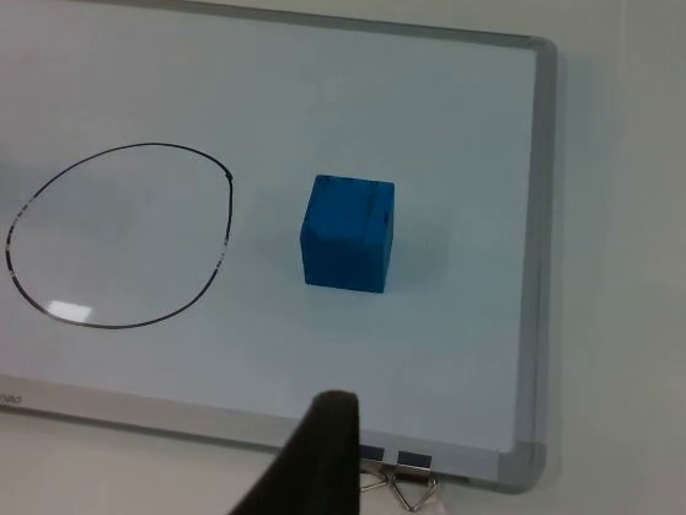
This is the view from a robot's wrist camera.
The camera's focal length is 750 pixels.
### If the image is cropped to the columns between its right edge and the circle's center, is the blue cube at 349,232's center inside the crop?
A: no B: yes
B: yes

### If this photo were rotated 90 degrees clockwise, would the circle be below or above the blue cube at 349,232?
A: below B: above
B: above

